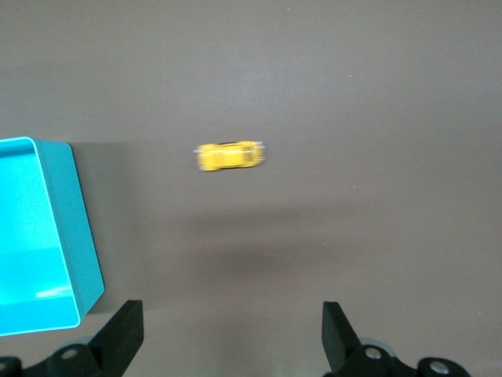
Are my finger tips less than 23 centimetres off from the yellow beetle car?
no

